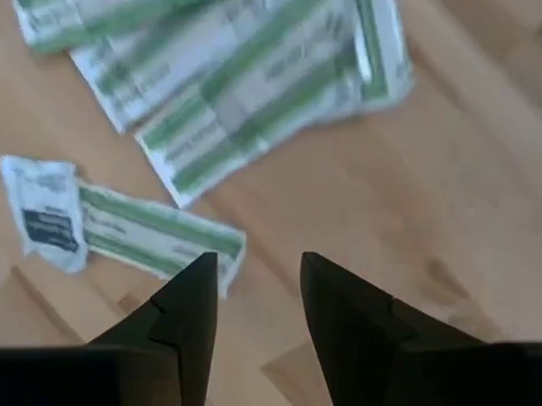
<question>When the white sachet at pixel (46, 220) is dragged toward the photo's centre, which side of it trails, left or right?</question>
<answer>Left</answer>
<question>If the picture were gradually cropped from its right side, which of the white sachet at pixel (46, 220) or the green-white strip at pixel (162, 230) would survive longer?</question>
<answer>The white sachet</answer>
